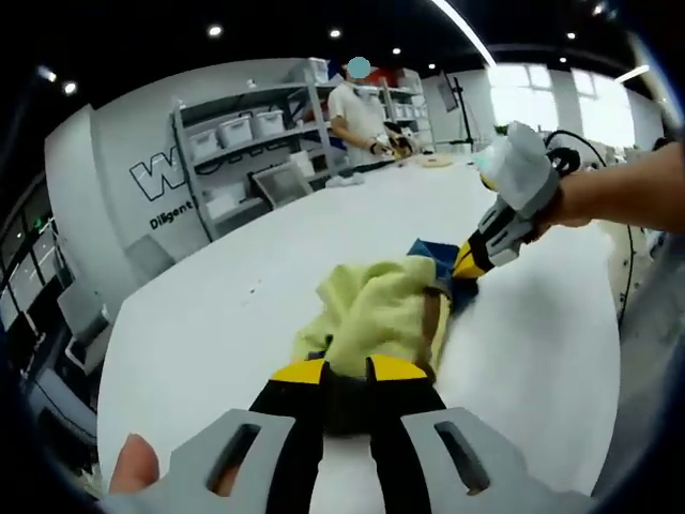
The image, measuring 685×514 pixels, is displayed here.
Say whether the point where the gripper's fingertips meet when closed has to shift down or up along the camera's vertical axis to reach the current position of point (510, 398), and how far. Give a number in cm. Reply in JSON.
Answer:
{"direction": "down", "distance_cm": 8.0}

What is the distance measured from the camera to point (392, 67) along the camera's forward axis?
3.612 meters

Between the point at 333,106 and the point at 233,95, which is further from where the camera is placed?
the point at 233,95

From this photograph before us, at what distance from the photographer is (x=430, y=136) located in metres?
4.296

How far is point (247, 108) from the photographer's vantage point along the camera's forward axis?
2158 mm

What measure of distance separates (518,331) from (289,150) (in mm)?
3094

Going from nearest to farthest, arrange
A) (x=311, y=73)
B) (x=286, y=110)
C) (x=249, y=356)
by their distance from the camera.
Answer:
(x=249, y=356) < (x=311, y=73) < (x=286, y=110)

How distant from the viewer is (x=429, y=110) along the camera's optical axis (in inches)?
166.35

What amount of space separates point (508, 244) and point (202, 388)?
0.413 m

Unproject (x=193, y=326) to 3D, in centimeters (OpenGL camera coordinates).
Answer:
(-30.2, -13.5, -35.6)

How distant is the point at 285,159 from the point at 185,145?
59.39 inches

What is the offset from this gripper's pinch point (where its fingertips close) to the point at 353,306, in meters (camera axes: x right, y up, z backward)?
(0.008, 0.008, -0.067)

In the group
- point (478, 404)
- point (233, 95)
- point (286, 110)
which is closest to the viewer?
point (478, 404)

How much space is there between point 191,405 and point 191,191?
2.459 m

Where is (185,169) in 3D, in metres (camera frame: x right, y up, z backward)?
(-1.717, 0.924, -1.838)

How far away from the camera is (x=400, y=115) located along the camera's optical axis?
10.966ft

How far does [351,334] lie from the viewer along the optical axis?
173 millimetres

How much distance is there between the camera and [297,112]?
2.660m

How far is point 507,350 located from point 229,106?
8.946 feet

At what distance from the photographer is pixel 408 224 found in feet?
1.729

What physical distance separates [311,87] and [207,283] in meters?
2.519

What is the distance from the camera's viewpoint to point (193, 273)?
1.974 feet

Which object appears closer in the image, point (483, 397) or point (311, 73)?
point (483, 397)

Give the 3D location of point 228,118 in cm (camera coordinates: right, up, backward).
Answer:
(-139.6, 162.4, -204.1)

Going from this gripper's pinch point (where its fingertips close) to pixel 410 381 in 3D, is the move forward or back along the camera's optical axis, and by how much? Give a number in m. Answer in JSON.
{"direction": "back", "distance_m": 0.041}

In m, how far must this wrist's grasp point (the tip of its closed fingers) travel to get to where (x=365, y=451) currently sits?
0.118

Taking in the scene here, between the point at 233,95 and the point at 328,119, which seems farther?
the point at 328,119
